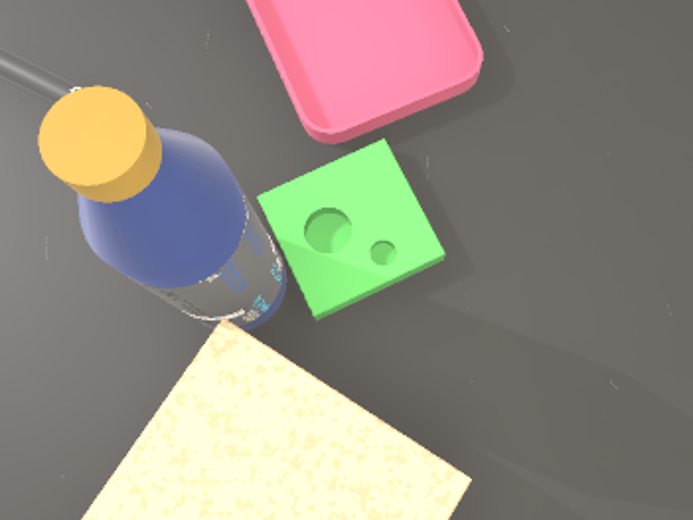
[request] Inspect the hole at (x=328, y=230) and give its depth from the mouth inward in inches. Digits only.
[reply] 0.4
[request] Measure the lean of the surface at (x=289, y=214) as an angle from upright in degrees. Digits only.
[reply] 90
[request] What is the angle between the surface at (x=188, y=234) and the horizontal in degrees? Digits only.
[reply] 66
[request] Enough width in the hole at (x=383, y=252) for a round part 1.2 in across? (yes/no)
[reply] No
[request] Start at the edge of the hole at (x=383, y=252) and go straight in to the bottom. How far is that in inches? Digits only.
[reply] 0.2
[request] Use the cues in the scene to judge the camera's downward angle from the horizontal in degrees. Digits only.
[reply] 74
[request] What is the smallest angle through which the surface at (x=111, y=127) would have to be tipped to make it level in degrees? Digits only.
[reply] 0
